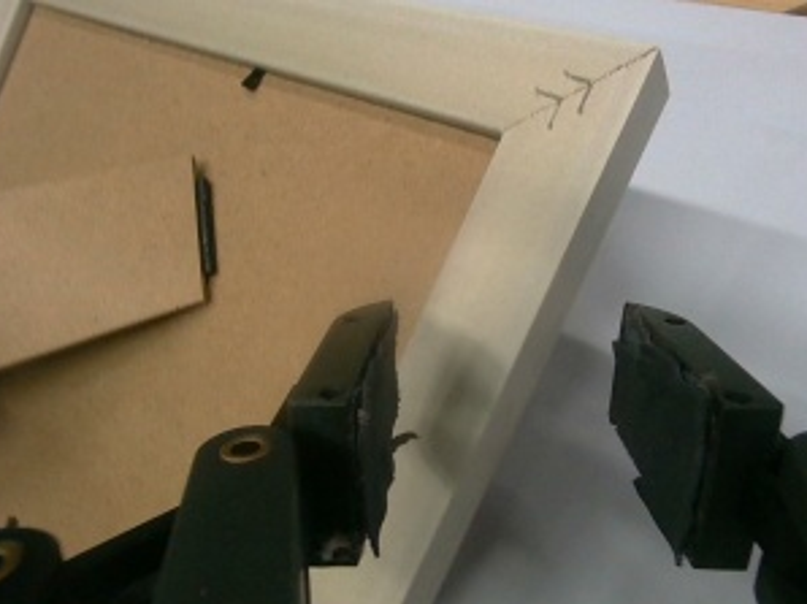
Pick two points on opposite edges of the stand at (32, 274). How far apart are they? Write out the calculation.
Real size ≈ 4.5 cm
Opposite edges: (15, 191), (48, 353)
Size in pixels = √((48 − 15)² + (353 − 191)²) = 165 px
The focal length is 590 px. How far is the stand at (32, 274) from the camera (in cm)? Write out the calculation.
Depth = focal length × real size / size in pixels = 590 × 4.5 / 165 = 16.1 cm
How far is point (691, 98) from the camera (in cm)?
21.8
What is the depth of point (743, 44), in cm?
22.5
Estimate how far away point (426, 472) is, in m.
0.116
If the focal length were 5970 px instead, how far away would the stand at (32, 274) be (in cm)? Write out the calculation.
Depth = focal length × real size / size in pixels = 5970 × 4.5 / 165 = 162.8 cm
